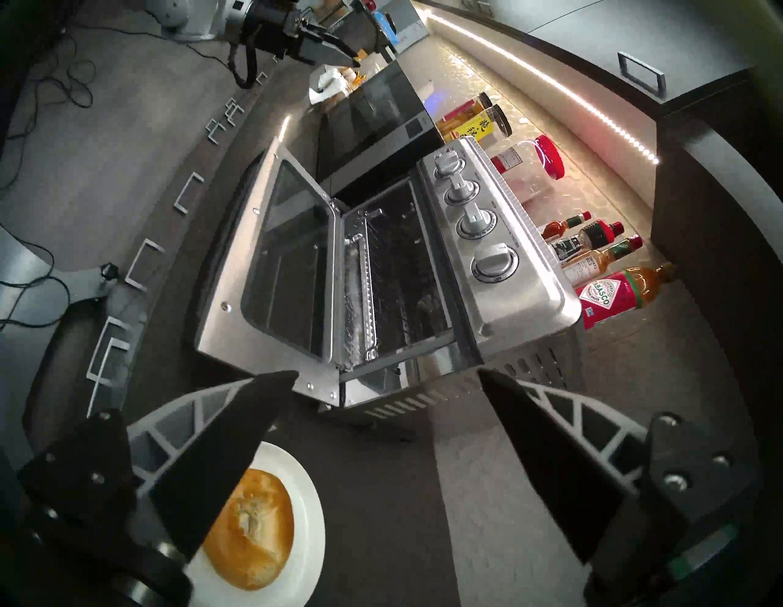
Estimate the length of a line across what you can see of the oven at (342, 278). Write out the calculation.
Real span ~ 34.4 cm
Edge pixels: (213, 279), (564, 277)
Span in the image = sqrt((564 - 213)**2 + (279 - 277)**2) = 351 px
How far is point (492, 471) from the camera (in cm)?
56.1
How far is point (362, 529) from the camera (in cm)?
36.9
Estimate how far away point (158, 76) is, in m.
1.423
